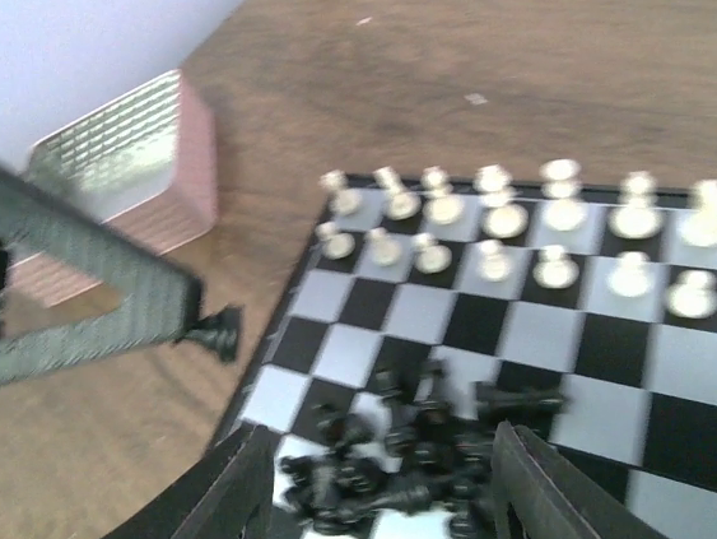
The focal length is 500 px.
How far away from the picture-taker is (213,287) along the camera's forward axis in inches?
14.19

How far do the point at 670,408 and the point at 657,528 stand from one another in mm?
46

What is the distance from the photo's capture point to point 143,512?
63 millimetres

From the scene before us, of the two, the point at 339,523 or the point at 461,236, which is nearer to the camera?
the point at 339,523

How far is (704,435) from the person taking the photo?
7.31 inches

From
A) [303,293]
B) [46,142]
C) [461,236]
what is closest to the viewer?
[461,236]

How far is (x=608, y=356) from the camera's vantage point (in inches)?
8.46

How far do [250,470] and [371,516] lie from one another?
6.07 inches

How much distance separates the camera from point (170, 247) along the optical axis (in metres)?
0.398

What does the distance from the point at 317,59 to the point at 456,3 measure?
0.135 m

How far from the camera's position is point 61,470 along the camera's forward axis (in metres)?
0.323

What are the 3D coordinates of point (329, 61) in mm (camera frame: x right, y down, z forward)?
(-27, -193, 464)

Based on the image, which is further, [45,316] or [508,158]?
[45,316]

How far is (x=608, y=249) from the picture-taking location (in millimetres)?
241

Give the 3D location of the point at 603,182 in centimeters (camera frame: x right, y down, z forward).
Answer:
(14.2, -5.0, 28.3)

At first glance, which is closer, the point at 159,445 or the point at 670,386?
the point at 670,386

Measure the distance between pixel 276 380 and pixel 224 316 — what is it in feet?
0.522

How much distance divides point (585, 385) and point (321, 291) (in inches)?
6.02

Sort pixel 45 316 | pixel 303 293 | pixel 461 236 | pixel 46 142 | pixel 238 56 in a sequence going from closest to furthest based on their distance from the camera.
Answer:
1. pixel 461 236
2. pixel 303 293
3. pixel 45 316
4. pixel 46 142
5. pixel 238 56

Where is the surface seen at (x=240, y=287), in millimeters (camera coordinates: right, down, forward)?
(-83, 13, 350)

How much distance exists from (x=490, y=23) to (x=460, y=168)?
0.158 metres

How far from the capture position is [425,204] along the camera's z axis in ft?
0.992

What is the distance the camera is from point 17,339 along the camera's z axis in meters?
0.110
